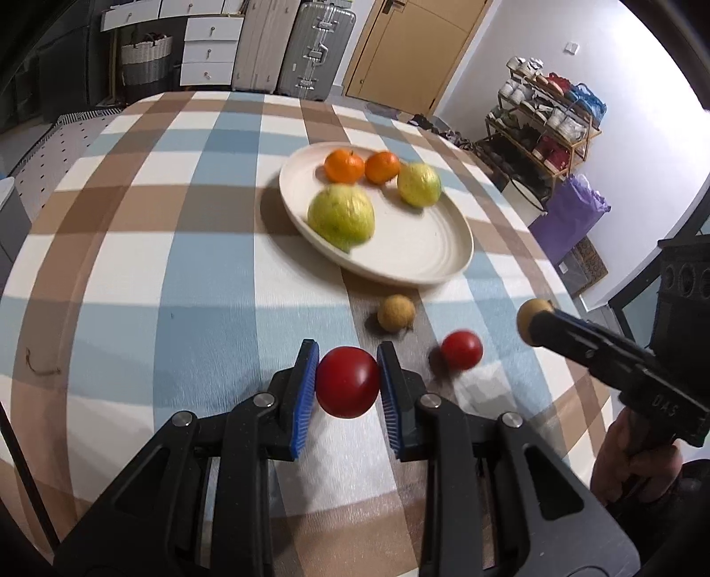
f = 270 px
Q1. Give the depth of the cream plate relative to the camera. [centimetres] Answer in JSON.
A1. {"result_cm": 24.9}

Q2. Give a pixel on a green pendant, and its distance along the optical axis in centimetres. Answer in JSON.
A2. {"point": null, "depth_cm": null}

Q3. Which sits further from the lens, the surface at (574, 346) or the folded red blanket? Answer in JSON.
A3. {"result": null}

Q4. how far away is the big yellow-green fruit at pixel (341, 217) from the camera in this shot
[centimetres] Answer in JSON.
A4. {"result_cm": 17.9}

Q5. At which pixel can you see a red tomato, and how far away, in centimetres? Answer in JSON.
A5. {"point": [347, 382], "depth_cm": 10.4}

